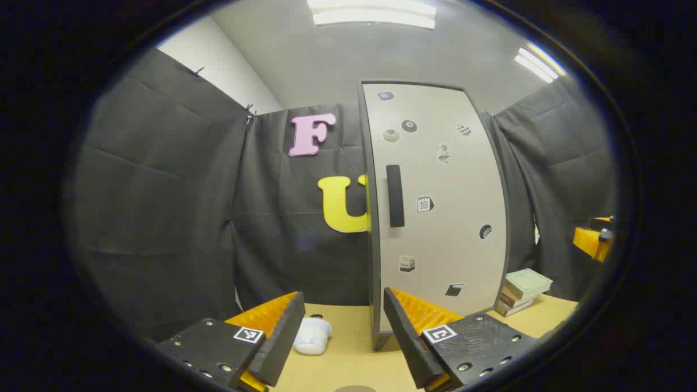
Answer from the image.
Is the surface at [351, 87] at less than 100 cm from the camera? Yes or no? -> No
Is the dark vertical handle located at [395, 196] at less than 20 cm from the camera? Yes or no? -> No
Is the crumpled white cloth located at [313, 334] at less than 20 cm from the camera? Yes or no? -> No
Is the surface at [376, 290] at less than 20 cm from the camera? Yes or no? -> No
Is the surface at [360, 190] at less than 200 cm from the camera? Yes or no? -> Yes
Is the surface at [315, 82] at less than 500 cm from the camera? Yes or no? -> Yes
